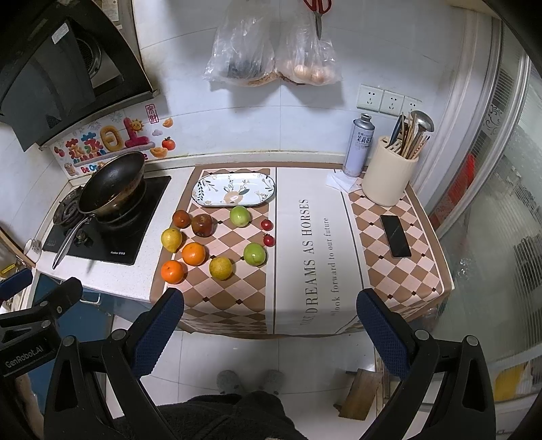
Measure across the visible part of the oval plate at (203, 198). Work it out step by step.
Real size: about 28.3 cm
Edge pixels: (192, 189), (275, 188)
Size in the image = sqrt((275 - 192)^2 + (189 - 188)^2) = 83 px
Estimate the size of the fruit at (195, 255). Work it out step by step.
Real size: about 6.4 cm
Edge pixels: (191, 242), (198, 266)
Size in the image = sqrt((198 - 191)^2 + (266 - 242)^2) = 25 px
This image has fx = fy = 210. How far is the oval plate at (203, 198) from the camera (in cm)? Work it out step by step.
Distance from the camera = focal length * real size / size in the image = 210 * 28.3 / 83 = 71.6 cm
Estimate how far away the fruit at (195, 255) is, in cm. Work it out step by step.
Distance from the camera = focal length * real size / size in the image = 210 * 6.4 / 25 = 53.8 cm
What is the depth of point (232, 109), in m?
0.625
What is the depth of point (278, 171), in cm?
75.5
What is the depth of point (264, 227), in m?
0.590
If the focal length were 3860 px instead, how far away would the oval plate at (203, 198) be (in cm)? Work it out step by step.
Distance from the camera = focal length * real size / size in the image = 3860 * 28.3 / 83 = 1316.1 cm
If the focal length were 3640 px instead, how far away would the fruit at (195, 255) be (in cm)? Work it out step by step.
Distance from the camera = focal length * real size / size in the image = 3640 * 6.4 / 25 = 931.8 cm
